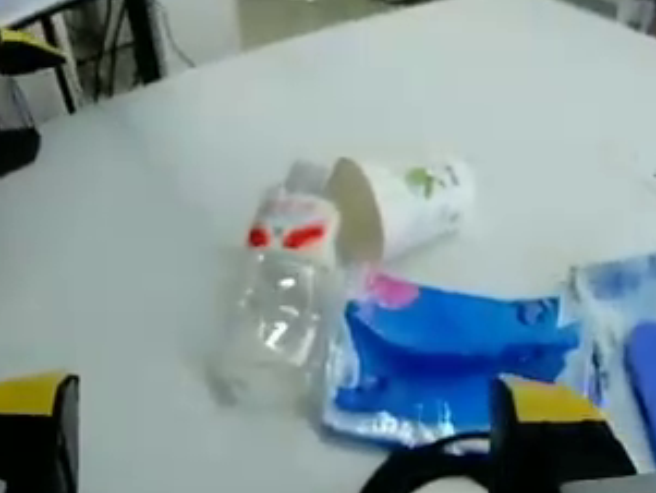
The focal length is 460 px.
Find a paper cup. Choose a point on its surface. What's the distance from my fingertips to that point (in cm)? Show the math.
Where the fingertips would meet: pixel (311, 368), depth ~ 12.8 cm
Paper cup: pixel (397, 210), depth ~ 26.2 cm
Ahead = object depth - fingertip depth = 26.2 - 12.8 = 13.4 cm
Right of the fingertips ~ 6.1 cm
Down from the fingertips ~ -3.7 cm
Straight-line distance = sqrt(ahead**2 + right**2 + down**2) = sqrt(13.4**2 + 6.1**2 + (-3.7)**2) = 15.2 cm
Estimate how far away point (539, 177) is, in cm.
35.4
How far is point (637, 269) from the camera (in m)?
0.234
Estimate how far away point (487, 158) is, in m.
0.381
